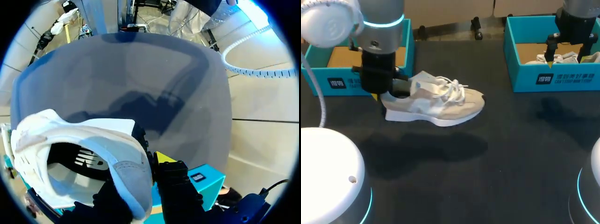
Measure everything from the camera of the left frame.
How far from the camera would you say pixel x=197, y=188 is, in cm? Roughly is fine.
24 cm
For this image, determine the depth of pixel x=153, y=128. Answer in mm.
342 mm
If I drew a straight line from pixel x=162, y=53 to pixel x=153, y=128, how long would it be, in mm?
309 mm
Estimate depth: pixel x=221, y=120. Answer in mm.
416 mm
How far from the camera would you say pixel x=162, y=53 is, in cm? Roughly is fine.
35 cm
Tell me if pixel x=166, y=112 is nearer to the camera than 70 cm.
yes
